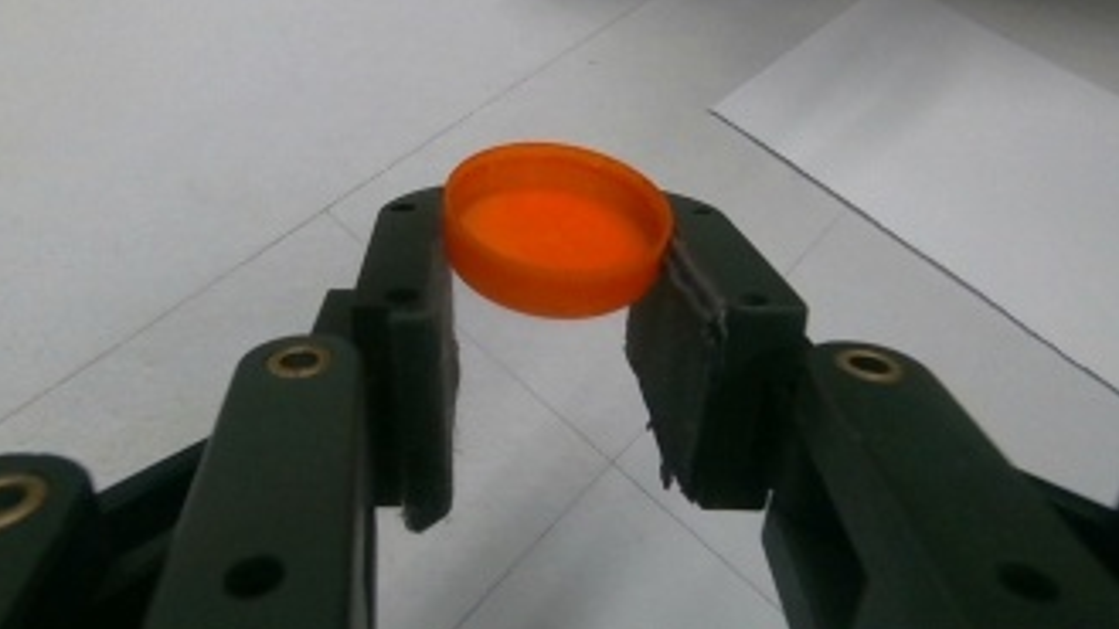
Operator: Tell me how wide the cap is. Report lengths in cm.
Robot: around 3.2 centimeters
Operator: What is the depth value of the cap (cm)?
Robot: around 10.8 centimeters
